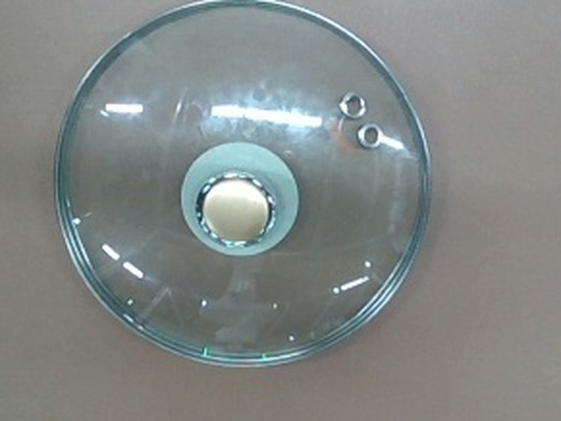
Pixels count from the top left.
From the spot at [521, 290], how far is the lid at [238, 211], in inches? Number only.
=> 8
Depth estimate for the spot at [554, 228], please. (Unit: inches) Number only.
=> 19
Give the depth of the lid at [238, 211] relative to the camera. (Unit: inches) Number only.
=> 17
Let me know whether the spot at [521, 290] is farther from the camera than 33 in.
=> No
The spot at [486, 14] from the spot at [47, 151], distance, in inches? Number only.
=> 11
camera to the spot at [83, 194] distance pls
(Unit: inches) Number only.
=> 19
So how far is the spot at [124, 238] from the spot at [76, 33], in inches? Number only.
=> 5
